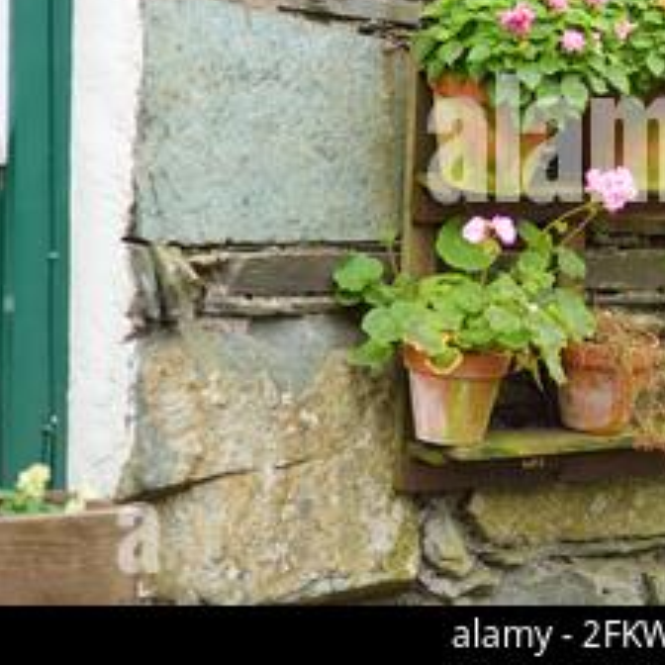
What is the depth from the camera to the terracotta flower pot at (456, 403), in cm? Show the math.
Edge pixels: (402, 363), (511, 363)
True size across the view ≈ 17.1 cm
Apparent size = 511 - 402 = 109 px
Focal length ≈ 1810 px
Depth = focal length × true size / apparent size = 1810 × 17.1 / 109 = 284.0 cm
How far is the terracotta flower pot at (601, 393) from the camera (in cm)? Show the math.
Edge pixels: (558, 387), (644, 387)
True size across the view ≈ 14.2 cm
Apparent size = 644 - 558 = 86 px
Depth = focal length × true size / apparent size = 1810 × 14.2 / 86 = 298.9 cm
